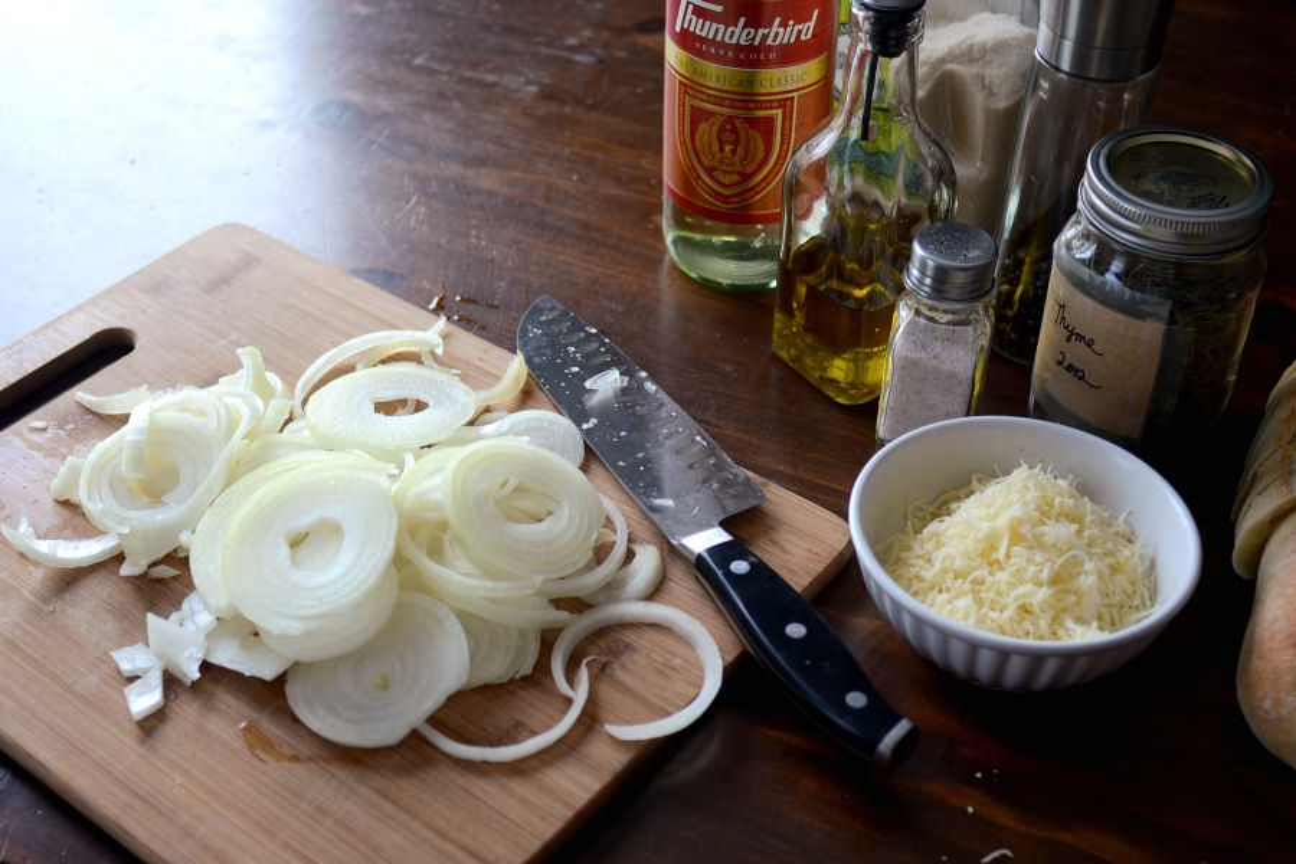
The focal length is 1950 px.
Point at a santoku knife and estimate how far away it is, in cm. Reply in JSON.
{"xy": [694, 522], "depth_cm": 74.7}
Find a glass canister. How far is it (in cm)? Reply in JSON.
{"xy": [1154, 285], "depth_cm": 71.0}
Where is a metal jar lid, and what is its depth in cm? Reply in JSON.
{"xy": [1175, 192], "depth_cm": 71.1}
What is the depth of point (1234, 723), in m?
0.69
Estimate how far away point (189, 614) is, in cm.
72.0
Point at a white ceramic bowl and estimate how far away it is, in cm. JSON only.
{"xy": [997, 457], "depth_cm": 73.8}
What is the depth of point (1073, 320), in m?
0.73
